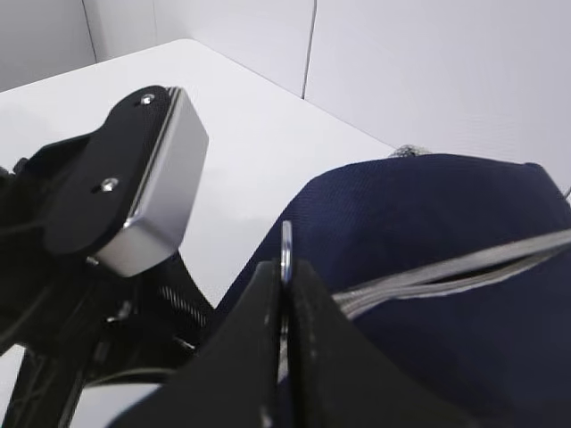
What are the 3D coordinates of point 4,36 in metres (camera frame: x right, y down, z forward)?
(-0.595, -0.340, 0.925)

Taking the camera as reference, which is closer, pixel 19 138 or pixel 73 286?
pixel 73 286

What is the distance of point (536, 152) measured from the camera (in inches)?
20.45

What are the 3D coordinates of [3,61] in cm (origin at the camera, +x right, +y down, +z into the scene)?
(-61.2, -29.4, 94.9)

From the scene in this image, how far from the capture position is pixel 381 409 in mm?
58

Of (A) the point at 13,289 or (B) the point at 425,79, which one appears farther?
(B) the point at 425,79

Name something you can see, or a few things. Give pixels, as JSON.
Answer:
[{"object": "zipper", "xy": [446, 272]}]

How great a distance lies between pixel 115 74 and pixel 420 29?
50.2 cm

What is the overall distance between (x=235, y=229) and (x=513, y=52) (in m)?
0.368

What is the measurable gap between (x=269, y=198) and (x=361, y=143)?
0.629 ft

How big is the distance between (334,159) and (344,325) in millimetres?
556

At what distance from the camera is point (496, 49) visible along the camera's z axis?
19.65 inches

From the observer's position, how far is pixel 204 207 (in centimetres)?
53.5

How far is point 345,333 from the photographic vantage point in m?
0.082

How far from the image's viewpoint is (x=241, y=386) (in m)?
0.065

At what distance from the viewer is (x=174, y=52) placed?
83.7cm

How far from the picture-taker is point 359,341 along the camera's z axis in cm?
7.9

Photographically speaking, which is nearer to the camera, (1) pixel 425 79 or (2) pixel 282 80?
(1) pixel 425 79
